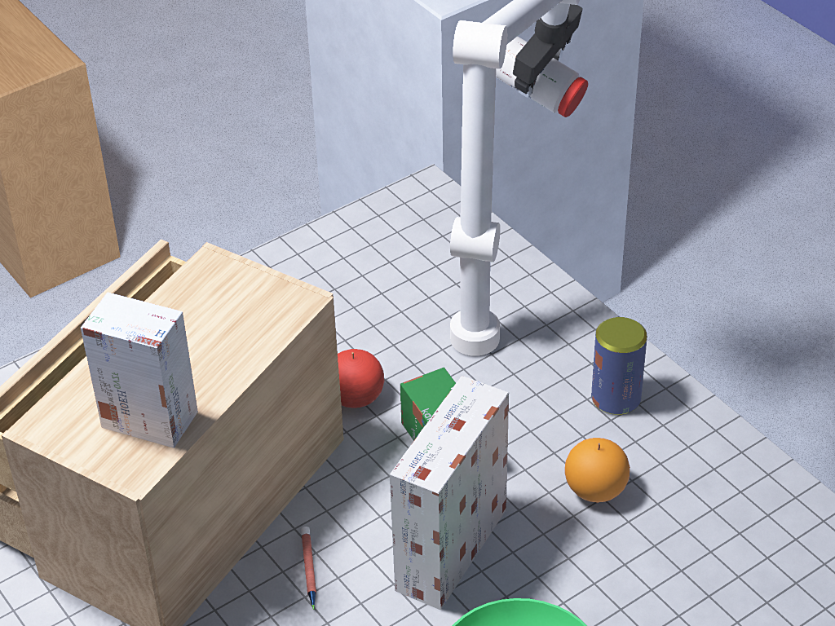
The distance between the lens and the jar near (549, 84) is 261 cm.
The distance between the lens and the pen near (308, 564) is 210 cm.
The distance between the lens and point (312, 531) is 215 cm.
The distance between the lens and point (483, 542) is 212 cm.
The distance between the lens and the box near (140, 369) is 184 cm.
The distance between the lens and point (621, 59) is 325 cm.
